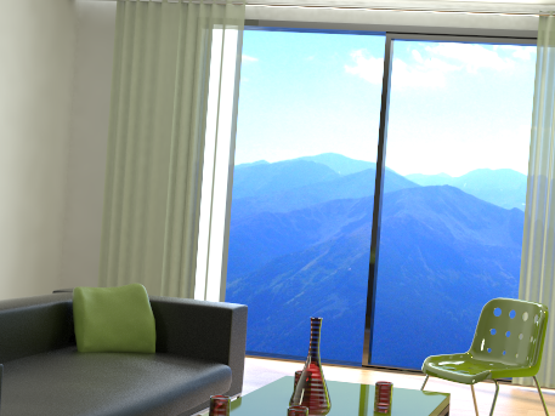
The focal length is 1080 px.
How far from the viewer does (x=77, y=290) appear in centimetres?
550

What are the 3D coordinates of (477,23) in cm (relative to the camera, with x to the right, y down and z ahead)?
(141, -130, 748)

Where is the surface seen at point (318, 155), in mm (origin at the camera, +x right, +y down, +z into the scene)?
(537, -673, 13918)

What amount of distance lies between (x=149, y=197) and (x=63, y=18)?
1.48m

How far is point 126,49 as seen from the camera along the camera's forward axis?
8.16m

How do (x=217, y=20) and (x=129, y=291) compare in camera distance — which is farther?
(x=217, y=20)

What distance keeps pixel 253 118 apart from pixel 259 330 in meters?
2.71

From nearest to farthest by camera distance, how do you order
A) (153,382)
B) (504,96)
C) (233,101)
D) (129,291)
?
1. (153,382)
2. (129,291)
3. (233,101)
4. (504,96)

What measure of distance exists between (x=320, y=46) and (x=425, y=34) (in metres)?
6.34

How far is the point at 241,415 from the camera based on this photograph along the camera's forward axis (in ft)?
14.0

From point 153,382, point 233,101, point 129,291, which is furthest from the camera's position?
point 233,101

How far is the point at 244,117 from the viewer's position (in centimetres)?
1374

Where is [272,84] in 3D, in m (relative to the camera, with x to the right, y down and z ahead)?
(-0.05, -1.58, 13.83)

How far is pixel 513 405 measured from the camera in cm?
660

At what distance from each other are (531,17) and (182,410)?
397 centimetres

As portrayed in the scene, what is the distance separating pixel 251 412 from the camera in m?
4.31

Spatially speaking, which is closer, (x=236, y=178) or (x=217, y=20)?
(x=217, y=20)

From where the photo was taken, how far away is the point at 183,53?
8.06 meters

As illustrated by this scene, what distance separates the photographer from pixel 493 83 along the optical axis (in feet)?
44.5

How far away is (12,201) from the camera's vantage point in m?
7.77

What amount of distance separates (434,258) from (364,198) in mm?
1190

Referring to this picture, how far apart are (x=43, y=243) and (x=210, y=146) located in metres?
1.44

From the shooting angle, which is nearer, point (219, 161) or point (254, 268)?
point (219, 161)
